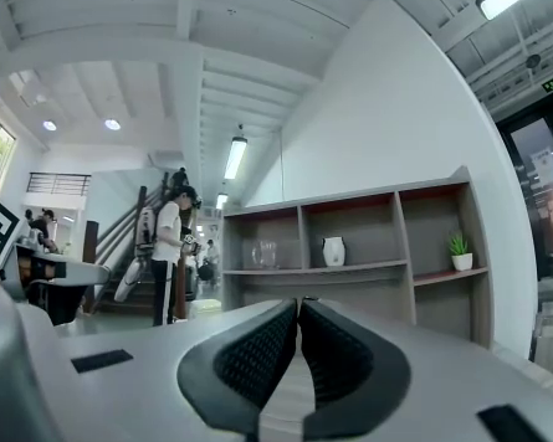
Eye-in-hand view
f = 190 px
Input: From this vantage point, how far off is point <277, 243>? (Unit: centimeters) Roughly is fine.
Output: I'd say 76 centimeters.
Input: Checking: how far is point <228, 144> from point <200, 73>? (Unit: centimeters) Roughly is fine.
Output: Around 143 centimeters.
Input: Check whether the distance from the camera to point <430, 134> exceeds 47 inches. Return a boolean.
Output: false
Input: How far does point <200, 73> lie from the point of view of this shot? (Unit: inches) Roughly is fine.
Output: Point <200, 73> sits about 57 inches away.
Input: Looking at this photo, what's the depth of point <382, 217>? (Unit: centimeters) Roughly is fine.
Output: Its depth is about 61 centimeters.
